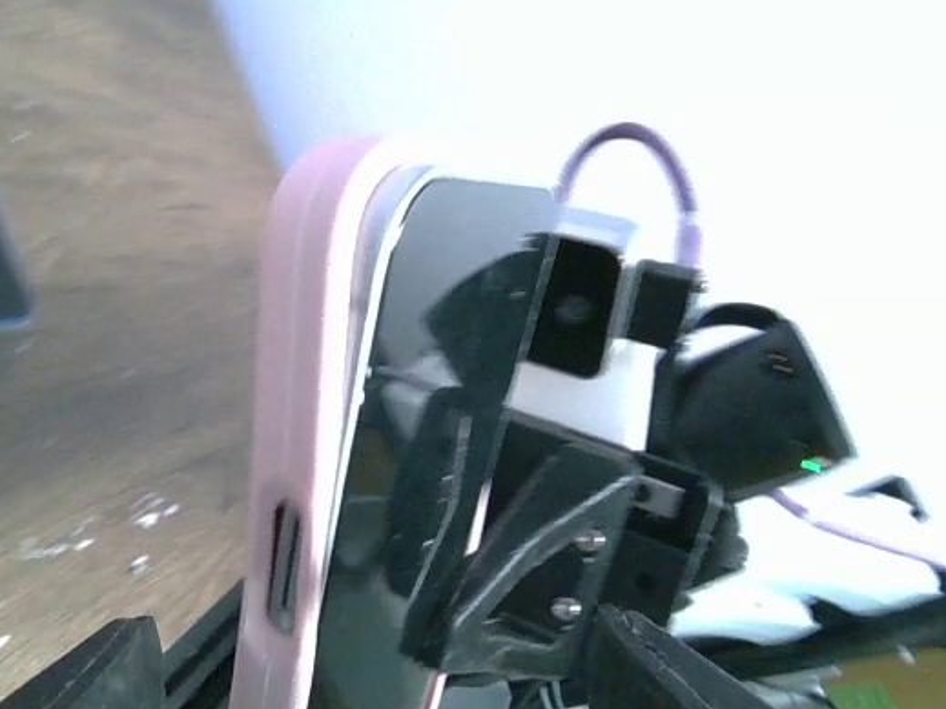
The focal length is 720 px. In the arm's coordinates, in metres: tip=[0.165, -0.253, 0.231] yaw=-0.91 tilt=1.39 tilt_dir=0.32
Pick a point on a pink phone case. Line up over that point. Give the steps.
Pink phone case: at (305, 345)
Going straight down, the gripper lands at: (295, 675)
Gap right in the picture ≈ -0.034 m
Gap up in the picture ≈ 0.025 m
Picture right, in the arm's axes = (cos(yaw), sin(yaw)) = (cos(-0.91), sin(-0.91)) = (0.614, -0.790)
Picture up, in the arm's axes = (-sin(yaw), cos(yaw)) = (0.790, 0.614)
Move = gap right × picture right + gap up × picture up = -0.034 × (0.614, -0.790) + 0.025 × (0.790, 0.614) = (-0.001, 0.042) m
Target = tip + move = (0.165, -0.253) + (-0.001, 0.042) = (0.164, -0.211) m
Distance to move = √((-0.001)² + 0.042²) = 0.042 m
Lined up to begin with (within 0.02 m)? 0.042 ≥ 0.02, so no
